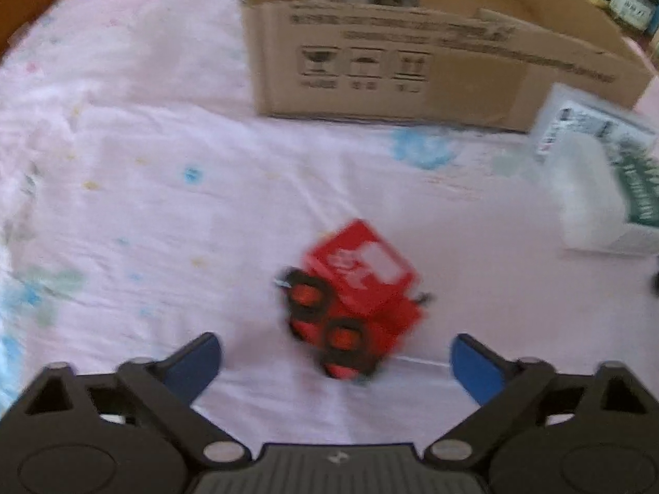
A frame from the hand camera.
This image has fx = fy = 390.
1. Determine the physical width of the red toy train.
4.8 cm.
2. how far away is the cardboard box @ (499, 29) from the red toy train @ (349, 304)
15.2 cm.
